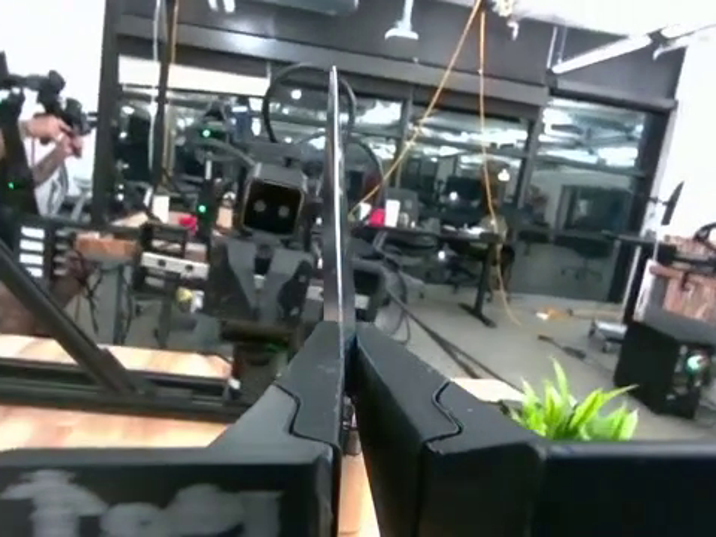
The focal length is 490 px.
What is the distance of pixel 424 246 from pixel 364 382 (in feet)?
13.259

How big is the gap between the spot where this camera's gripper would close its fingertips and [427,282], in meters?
4.482

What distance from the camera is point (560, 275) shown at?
5.025 metres

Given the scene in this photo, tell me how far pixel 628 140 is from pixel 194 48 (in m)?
4.059

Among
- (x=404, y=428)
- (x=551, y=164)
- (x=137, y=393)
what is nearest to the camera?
(x=404, y=428)

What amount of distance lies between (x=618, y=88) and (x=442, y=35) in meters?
1.759

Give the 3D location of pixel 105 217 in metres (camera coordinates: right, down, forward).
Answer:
(-0.914, -0.187, 1.663)

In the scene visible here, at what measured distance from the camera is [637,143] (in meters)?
4.849

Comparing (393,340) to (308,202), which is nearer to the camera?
(393,340)

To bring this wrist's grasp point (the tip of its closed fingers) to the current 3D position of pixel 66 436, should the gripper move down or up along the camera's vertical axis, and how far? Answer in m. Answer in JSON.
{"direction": "down", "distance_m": 0.140}

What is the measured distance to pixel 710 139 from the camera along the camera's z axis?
14.011 feet

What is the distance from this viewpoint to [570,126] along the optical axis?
4.706m

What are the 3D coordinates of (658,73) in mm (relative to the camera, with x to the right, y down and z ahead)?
(2739, -1788, 4684)

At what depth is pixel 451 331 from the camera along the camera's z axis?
12.853 ft

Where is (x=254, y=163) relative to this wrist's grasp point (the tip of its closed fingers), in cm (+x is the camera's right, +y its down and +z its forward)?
(-8.3, -10.2, 27.0)

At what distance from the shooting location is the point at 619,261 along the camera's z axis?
16.790 feet

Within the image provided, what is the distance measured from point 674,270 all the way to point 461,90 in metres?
2.208

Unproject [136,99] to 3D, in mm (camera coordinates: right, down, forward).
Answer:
(-1517, -1161, 3158)

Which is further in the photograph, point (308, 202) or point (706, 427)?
point (706, 427)

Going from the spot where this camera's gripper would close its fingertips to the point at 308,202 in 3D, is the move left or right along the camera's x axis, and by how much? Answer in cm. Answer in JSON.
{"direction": "left", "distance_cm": 3.9}

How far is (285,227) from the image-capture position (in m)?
0.371

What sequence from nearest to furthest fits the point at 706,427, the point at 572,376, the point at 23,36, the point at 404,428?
the point at 404,428, the point at 23,36, the point at 706,427, the point at 572,376

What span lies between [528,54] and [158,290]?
480.1 centimetres

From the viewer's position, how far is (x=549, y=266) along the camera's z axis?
499.2cm

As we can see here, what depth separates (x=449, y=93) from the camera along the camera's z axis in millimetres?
4362
